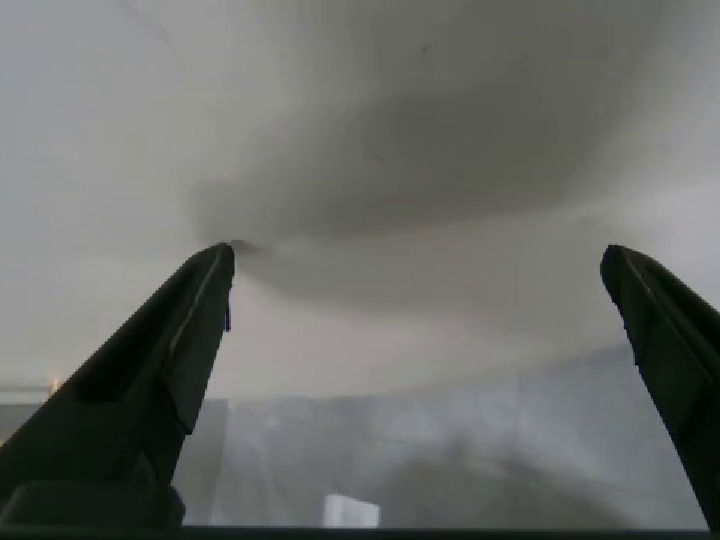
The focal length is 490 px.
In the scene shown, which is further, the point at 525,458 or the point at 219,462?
the point at 219,462

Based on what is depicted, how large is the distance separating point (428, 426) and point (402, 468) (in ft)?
0.25

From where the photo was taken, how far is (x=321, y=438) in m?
0.82

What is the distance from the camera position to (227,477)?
91.5 cm

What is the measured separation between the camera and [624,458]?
0.58m

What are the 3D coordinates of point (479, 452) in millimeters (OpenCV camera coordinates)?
(167, 255, 679)

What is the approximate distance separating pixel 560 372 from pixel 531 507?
0.588ft

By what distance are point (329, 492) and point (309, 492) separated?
1.55 inches

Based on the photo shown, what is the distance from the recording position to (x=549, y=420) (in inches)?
25.09

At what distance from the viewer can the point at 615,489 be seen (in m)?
0.58

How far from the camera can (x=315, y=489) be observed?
812 millimetres

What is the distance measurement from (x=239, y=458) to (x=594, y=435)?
24.25 inches

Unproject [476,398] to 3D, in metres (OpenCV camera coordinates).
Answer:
(0.167, 0.184, 0.697)

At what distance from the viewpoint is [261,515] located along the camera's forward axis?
33.92 inches

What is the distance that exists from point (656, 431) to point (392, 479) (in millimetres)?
372

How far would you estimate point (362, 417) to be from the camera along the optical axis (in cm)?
79.3

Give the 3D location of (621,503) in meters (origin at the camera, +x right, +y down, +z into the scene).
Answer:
(0.316, 0.282, 0.574)

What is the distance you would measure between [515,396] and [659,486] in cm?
19.4

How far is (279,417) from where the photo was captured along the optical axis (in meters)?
0.88
